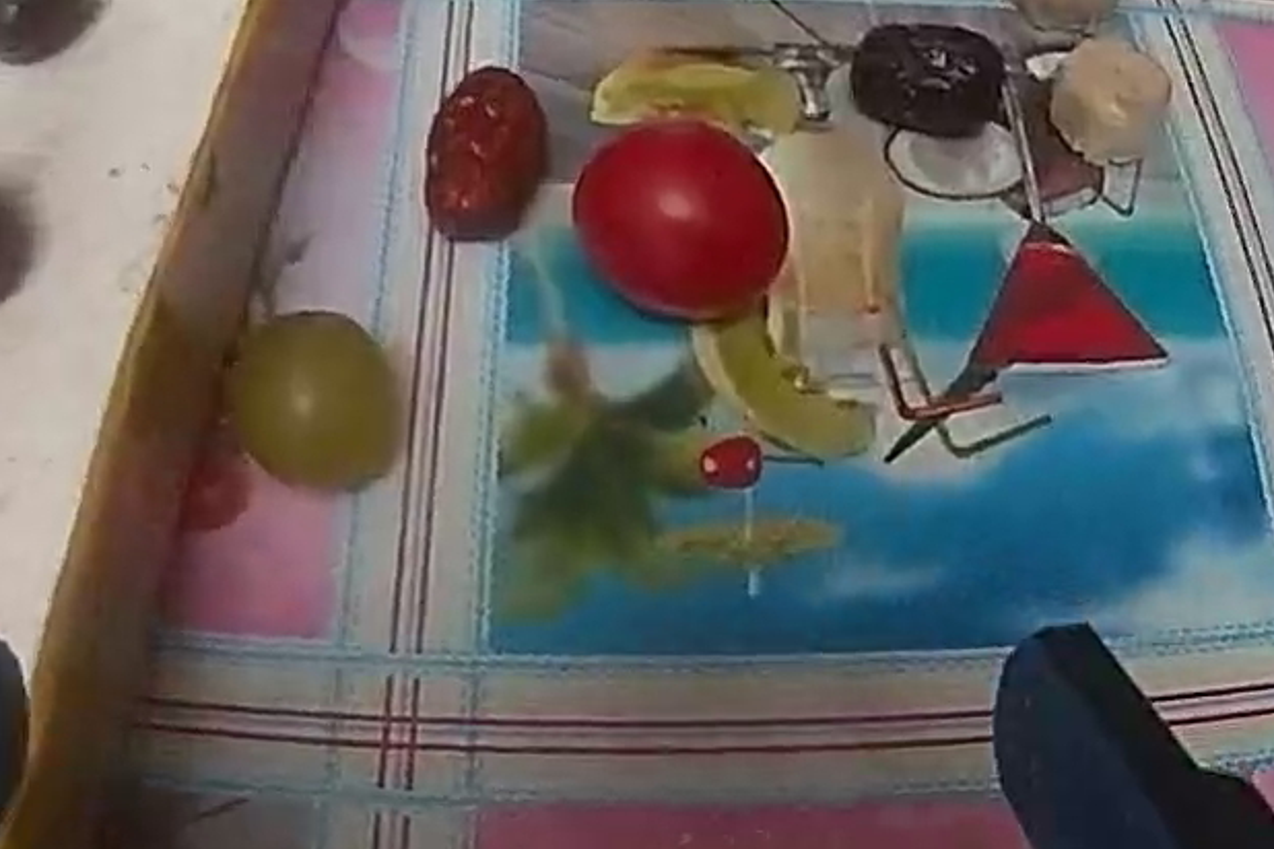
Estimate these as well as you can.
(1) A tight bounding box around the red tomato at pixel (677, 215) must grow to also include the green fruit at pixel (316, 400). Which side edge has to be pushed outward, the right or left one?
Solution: left
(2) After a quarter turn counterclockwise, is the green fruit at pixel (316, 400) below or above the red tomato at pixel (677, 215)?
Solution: below
